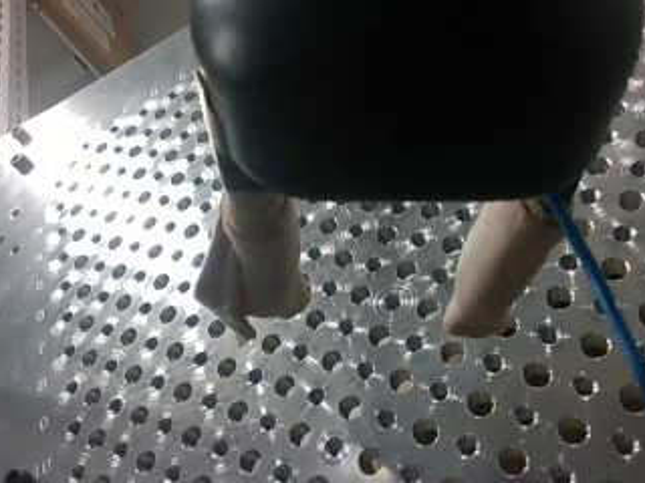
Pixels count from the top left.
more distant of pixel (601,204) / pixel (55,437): pixel (55,437)
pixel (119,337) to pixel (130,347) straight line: 0.9 cm
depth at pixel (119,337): 26.9 cm
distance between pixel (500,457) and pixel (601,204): 9.6 cm
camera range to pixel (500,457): 18.0 cm
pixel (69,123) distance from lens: 38.9 cm
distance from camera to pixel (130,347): 26.3 cm
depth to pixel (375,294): 22.9 cm
